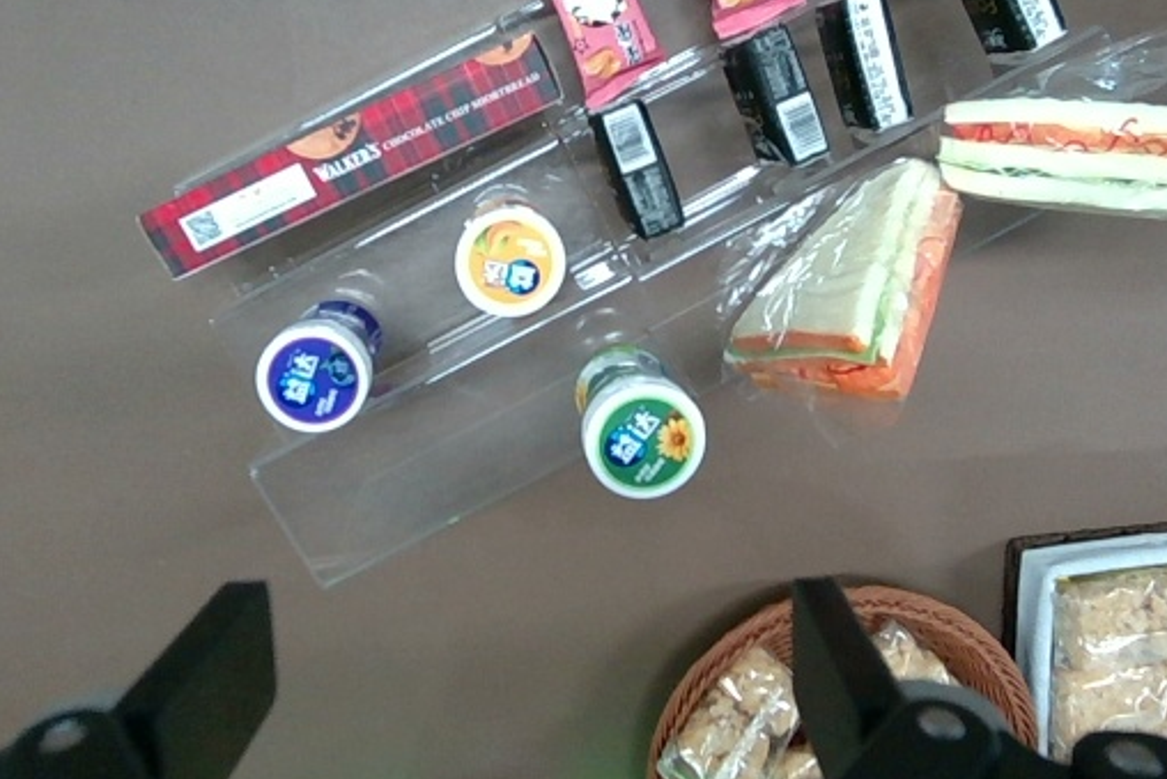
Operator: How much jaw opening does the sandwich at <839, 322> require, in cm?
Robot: Approximately 7.2 centimetres
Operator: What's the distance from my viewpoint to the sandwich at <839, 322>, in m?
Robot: Approximately 0.384 metres
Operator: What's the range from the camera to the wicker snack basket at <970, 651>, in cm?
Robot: Approximately 64.2 centimetres
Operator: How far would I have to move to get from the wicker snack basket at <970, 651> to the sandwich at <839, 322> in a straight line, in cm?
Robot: Approximately 39.8 centimetres
